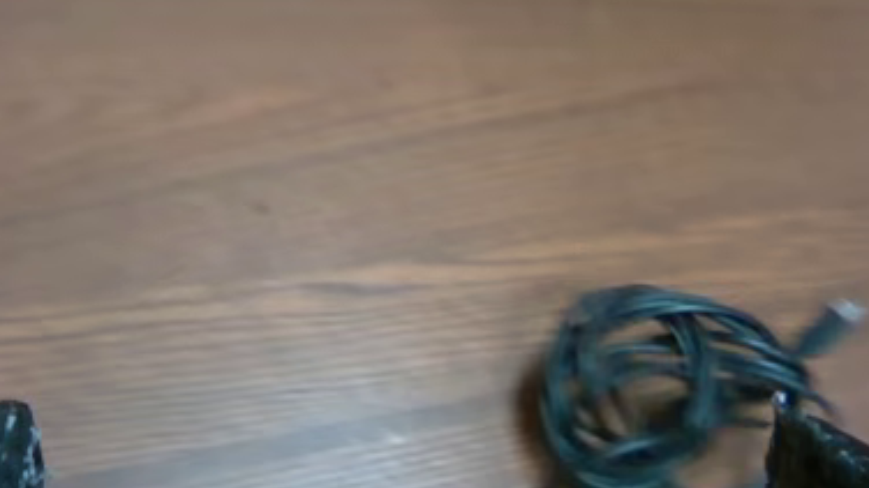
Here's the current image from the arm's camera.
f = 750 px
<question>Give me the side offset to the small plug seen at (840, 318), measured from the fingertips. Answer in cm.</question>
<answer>Right 19.2 cm</answer>
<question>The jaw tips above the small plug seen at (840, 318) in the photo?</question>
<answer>No</answer>
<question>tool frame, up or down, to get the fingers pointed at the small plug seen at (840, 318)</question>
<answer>Down</answer>
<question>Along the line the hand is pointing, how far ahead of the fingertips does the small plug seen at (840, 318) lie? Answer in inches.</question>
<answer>8.0 in</answer>
